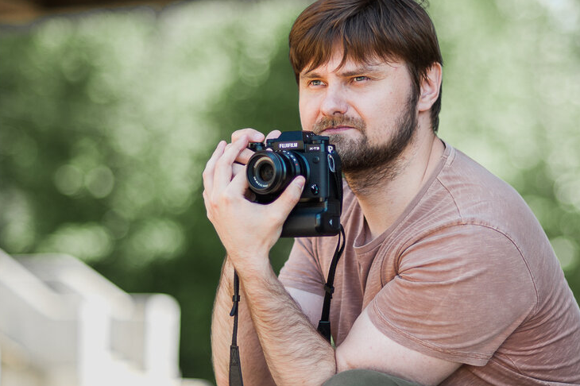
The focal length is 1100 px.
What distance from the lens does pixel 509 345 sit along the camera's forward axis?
98.4 inches

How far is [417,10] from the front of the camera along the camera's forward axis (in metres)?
2.83

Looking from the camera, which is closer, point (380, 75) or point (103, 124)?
point (380, 75)

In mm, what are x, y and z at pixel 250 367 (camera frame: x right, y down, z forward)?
(-104, 462, 2921)

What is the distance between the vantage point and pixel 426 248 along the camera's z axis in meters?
2.52

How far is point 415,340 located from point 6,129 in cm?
2327

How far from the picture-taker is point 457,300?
2.43 metres

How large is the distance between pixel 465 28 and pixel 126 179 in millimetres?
7701

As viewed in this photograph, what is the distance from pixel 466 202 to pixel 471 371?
0.39m

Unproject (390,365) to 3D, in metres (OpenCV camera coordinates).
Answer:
(0.23, 0.39, 2.46)

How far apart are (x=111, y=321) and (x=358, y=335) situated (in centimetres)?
1666

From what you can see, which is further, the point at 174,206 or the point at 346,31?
the point at 174,206

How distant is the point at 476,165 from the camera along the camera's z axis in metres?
2.74

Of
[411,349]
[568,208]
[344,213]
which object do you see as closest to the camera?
[411,349]

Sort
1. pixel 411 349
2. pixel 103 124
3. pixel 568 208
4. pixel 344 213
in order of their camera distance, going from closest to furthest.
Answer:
pixel 411 349, pixel 344 213, pixel 568 208, pixel 103 124

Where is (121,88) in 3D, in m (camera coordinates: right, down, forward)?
(-3.48, -2.16, 23.04)

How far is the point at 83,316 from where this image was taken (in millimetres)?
17376

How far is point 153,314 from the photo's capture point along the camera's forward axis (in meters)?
18.7

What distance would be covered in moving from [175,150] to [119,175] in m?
1.65

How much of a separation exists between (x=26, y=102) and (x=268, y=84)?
6076mm

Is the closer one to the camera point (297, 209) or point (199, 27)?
point (297, 209)

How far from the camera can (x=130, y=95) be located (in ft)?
75.3

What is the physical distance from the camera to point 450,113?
1945 cm
